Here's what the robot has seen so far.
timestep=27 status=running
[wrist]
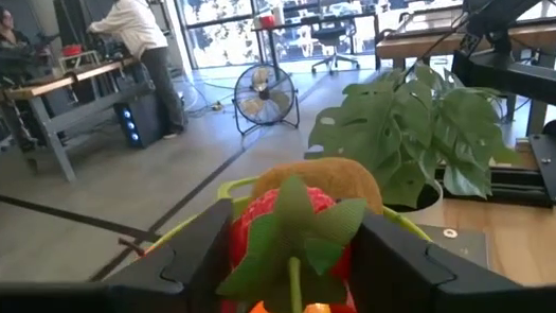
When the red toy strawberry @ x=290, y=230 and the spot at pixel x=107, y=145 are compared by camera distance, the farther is the spot at pixel x=107, y=145.
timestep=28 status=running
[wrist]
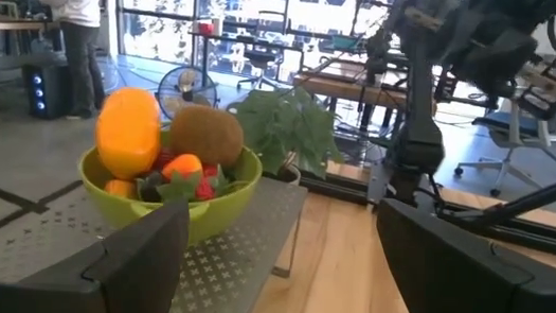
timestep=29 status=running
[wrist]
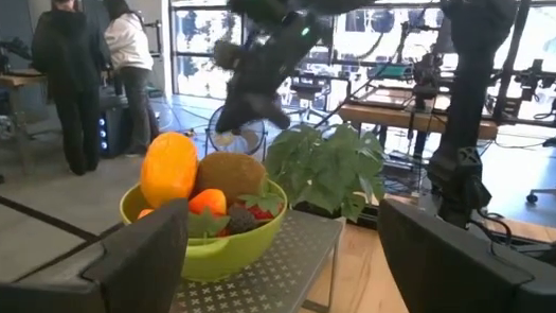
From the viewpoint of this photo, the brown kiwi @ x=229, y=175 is 32 centimeters away.
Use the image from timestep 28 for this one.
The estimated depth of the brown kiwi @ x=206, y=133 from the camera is 30 centimeters.
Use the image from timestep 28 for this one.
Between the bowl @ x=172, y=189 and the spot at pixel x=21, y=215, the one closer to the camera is the bowl @ x=172, y=189.
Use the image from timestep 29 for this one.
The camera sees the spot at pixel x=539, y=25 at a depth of 336 centimeters.
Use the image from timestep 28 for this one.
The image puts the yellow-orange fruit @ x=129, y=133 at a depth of 26 centimeters.
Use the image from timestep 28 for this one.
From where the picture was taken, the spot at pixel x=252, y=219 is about 36 centimeters away.
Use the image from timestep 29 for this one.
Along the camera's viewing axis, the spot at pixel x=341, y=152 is 50 centimeters out.
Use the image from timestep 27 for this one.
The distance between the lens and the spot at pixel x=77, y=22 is 348 centimeters.
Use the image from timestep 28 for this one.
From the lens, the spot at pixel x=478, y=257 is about 7 centimeters away.
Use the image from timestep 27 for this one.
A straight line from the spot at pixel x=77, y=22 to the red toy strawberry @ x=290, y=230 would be 426 centimeters long.
